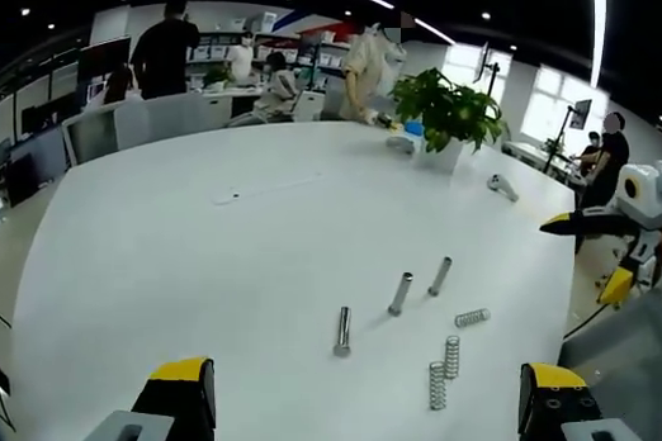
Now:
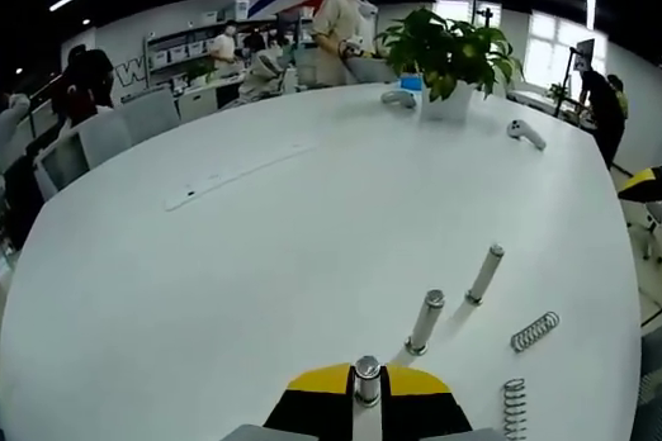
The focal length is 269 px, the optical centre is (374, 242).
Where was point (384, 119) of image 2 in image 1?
[387, 161]
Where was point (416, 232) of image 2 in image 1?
[401, 249]
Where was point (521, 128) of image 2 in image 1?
[500, 182]
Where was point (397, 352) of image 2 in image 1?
[382, 313]
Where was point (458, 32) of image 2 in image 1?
[459, 94]
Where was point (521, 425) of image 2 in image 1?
[457, 367]
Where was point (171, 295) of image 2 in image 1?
[228, 263]
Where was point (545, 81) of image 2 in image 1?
[542, 135]
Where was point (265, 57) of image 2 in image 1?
[284, 77]
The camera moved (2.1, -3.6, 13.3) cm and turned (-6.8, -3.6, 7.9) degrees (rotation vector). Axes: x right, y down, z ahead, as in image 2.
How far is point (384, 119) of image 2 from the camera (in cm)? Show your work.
Same point in image 1: (387, 161)
Lens distortion: too large to triangulate
Estimated depth: about 64.4 cm
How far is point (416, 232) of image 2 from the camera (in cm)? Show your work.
Same point in image 1: (401, 249)
Lens distortion: small
Without the rotation = (401, 249) rotated by (6.8, 3.6, -7.9) degrees = (417, 212)
Shift in y = 212 - 232 = -20 px
Pixels from centre = 212 - 242 = -30 px
Depth = (focal length * move down - pixels from centre * move ahead) / shift = (269 * (-3.6) - (-30) * 13.3) / (-20) = (-968.4 - (-399)) / (-20) = -569.4 / (-20) = 28.5 cm
